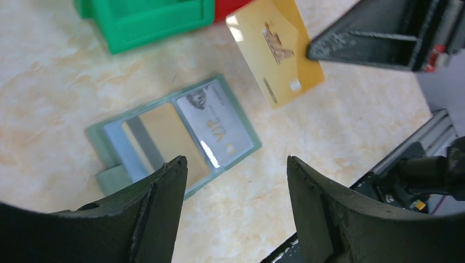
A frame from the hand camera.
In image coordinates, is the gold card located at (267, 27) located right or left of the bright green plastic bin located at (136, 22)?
Right.

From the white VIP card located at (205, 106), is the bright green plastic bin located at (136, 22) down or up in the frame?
Up.

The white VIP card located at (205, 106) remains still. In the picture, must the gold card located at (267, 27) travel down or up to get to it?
Down.

